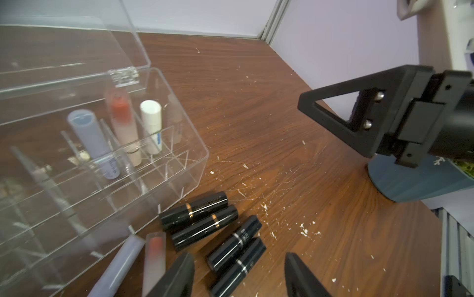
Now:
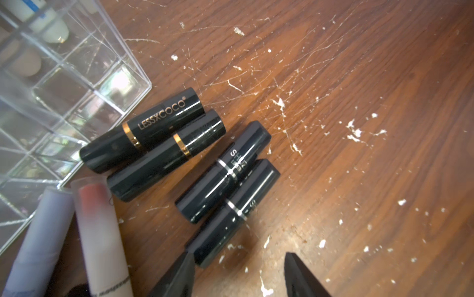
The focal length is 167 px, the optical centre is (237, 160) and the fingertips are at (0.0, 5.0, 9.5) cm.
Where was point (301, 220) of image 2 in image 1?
[277, 284]
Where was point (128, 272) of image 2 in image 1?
out of view
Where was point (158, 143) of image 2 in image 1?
[201, 218]
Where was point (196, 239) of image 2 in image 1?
[216, 285]
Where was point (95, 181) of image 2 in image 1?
[160, 235]
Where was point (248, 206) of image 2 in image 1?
[249, 265]
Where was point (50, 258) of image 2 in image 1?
[117, 286]
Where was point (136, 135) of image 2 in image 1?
[192, 211]
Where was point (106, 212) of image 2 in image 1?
[163, 256]
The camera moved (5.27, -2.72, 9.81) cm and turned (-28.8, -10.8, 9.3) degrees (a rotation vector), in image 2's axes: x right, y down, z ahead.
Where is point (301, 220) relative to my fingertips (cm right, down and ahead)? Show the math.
In image 1: (277, 284)
Lens distortion: small, but non-square pixels can throw off triangulation
Depth ≈ 13.0 cm
Right of the camera ≈ 5.1 cm
Down from the camera ≈ 4.3 cm
Offset = (right, down, depth) - fingertips = (5.1, 4.3, 13.0) - (0.0, 5.0, 9.5) = (5.1, -0.7, 3.5) cm
Between the fingers? no
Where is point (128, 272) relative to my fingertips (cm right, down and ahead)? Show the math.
In image 1: out of view, so can't triangulate
Depth ≈ 10.5 cm
Right of the camera ≈ -6.9 cm
Down from the camera ≈ 6.6 cm
Offset = (right, down, depth) - fingertips = (-6.9, 6.6, 10.5) - (0.0, 5.0, 9.5) = (-6.9, 1.6, 1.0) cm
Between the fingers? no
